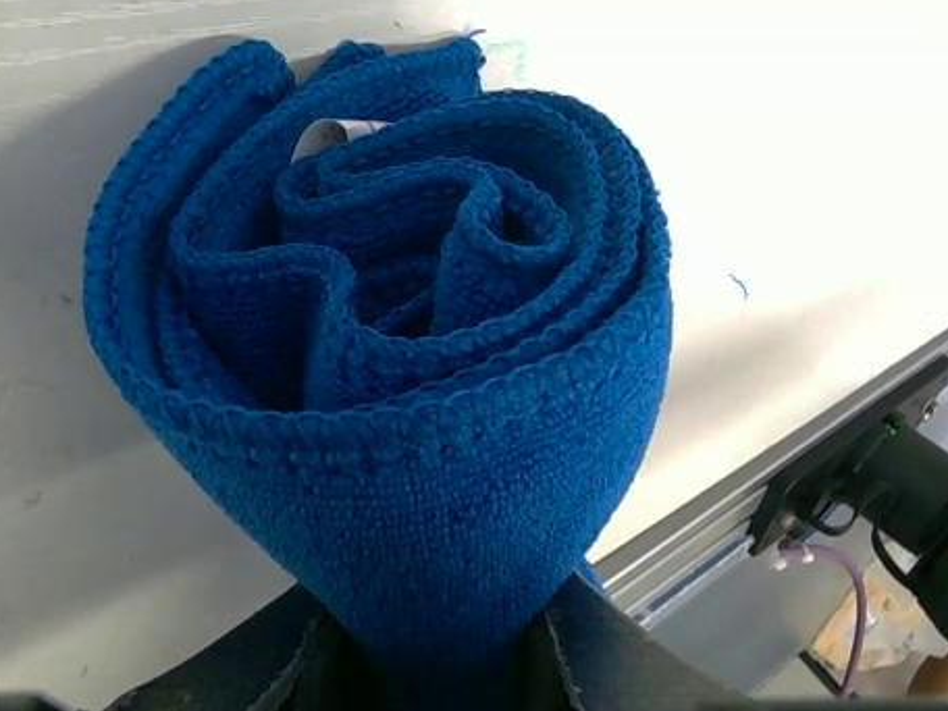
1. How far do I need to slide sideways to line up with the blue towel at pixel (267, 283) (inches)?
left by 0.7
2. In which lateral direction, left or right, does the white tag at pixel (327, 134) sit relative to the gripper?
left
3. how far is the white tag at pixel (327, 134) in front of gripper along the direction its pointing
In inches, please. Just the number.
0.9
